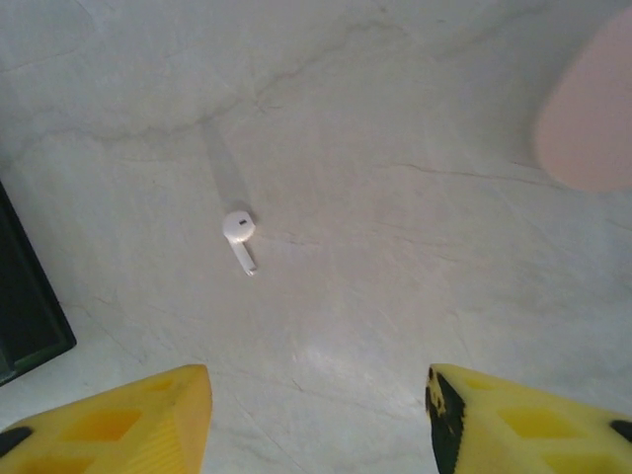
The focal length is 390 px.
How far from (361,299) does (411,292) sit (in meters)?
0.02

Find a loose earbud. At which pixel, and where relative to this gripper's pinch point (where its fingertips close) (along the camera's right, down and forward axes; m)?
[240, 237], offset (-0.037, -0.036, 0.104)

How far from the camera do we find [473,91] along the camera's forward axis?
15.4 cm

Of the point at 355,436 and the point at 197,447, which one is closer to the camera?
the point at 197,447

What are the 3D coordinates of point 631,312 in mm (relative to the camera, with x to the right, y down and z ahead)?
(121, 28, 146)

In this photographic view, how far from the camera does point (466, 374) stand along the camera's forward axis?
82mm

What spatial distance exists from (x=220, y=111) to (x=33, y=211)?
0.561ft

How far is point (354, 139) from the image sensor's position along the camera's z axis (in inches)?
6.90

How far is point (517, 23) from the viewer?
144 millimetres

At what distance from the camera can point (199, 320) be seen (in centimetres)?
22.7

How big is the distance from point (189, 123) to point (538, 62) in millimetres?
164

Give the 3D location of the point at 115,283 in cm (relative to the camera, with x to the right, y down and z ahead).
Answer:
(-12.7, 2.9, 25.0)

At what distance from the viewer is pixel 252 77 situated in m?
0.19

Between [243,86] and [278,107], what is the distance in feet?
0.07

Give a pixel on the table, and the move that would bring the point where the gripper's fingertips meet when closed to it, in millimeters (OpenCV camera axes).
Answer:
(415, 257), offset (45, -27, 81)

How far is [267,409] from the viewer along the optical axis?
0.720ft

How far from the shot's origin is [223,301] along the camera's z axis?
21.8cm

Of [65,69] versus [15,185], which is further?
[15,185]

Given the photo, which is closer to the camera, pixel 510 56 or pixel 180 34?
pixel 510 56
